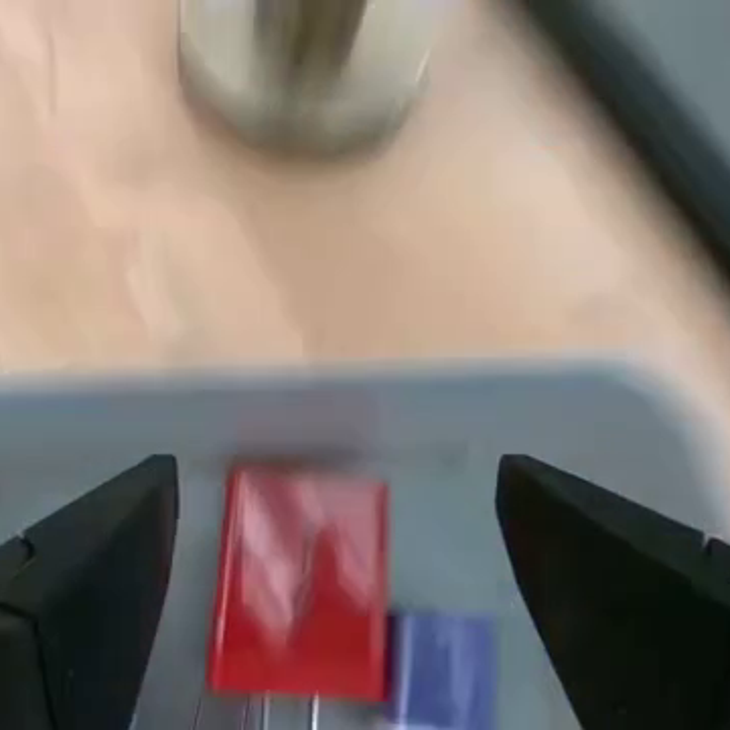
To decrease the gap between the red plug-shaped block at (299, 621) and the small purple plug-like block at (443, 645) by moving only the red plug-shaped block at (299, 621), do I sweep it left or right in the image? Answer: Right.
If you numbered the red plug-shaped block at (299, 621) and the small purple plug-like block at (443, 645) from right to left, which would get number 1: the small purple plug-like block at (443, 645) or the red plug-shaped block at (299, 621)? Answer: The small purple plug-like block.
